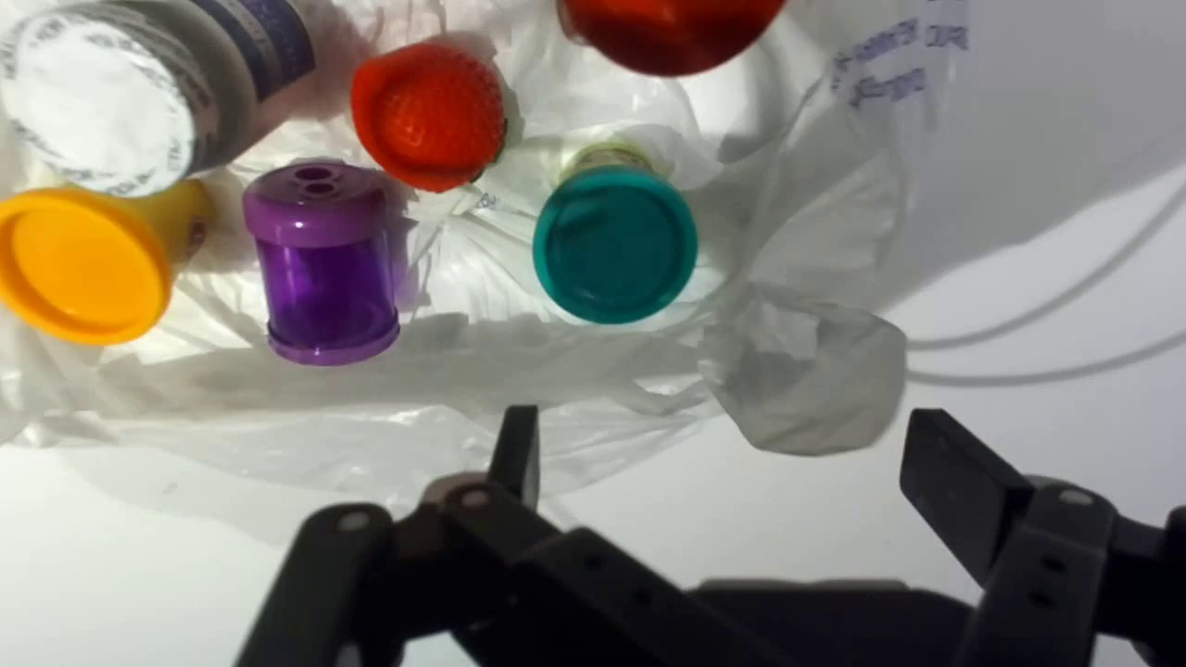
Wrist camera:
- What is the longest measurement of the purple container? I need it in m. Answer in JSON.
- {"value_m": 0.069}
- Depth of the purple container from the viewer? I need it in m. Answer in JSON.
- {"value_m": 0.222}
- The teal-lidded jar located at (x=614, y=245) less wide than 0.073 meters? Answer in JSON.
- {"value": true}
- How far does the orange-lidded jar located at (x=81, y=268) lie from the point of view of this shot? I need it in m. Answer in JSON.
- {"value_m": 0.206}
